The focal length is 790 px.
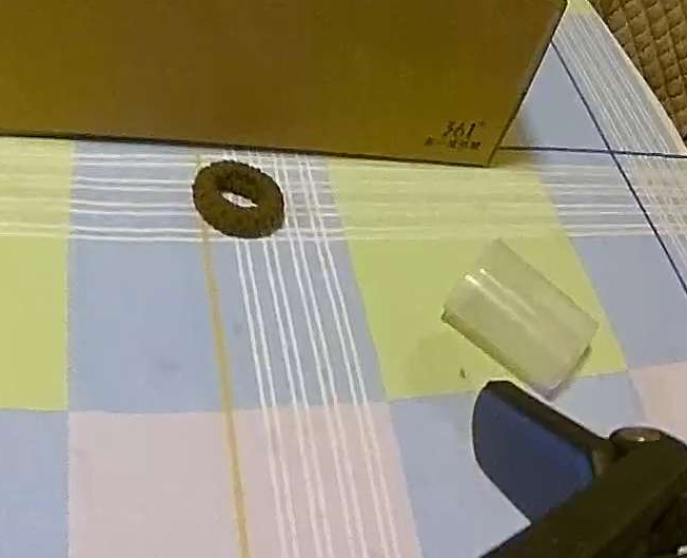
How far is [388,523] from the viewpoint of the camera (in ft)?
1.094

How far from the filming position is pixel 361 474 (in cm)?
34.5

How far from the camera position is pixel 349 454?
35.0 cm

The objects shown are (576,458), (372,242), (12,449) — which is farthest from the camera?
(372,242)

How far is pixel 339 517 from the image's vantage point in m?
0.329

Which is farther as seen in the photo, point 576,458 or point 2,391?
point 2,391

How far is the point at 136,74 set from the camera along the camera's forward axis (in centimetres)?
39.0

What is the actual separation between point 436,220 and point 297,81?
0.116 m

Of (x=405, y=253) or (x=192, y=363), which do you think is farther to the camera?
(x=405, y=253)

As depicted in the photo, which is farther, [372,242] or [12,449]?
[372,242]

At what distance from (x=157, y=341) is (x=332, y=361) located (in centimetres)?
8.4

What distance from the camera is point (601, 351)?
428mm

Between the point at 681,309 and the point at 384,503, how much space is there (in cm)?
24.4

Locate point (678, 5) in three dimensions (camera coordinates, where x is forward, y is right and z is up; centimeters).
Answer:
(95.1, 46.4, 35.0)

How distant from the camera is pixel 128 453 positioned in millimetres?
320

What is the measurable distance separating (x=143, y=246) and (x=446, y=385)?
0.548 ft

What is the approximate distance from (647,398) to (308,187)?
0.228 m

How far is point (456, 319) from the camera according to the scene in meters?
0.406

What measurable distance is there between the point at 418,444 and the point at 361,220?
13.8 cm

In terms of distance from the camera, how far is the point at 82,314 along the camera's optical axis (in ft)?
1.164

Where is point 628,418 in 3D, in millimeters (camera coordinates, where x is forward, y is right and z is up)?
(403, 155, -77)

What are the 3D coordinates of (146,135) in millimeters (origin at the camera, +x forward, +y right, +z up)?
(429, -110, 81)

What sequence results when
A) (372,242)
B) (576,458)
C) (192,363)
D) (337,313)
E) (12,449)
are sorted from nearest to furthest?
(576,458) → (12,449) → (192,363) → (337,313) → (372,242)
